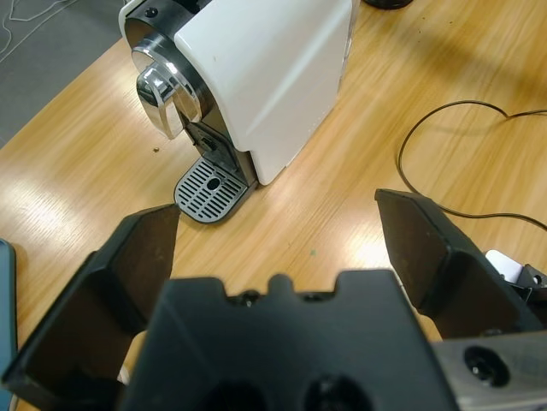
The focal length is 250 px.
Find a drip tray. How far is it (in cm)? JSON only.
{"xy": [208, 193], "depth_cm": 33.3}
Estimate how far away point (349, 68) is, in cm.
41.2
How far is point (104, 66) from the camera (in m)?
0.452
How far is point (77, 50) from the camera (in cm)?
159.9
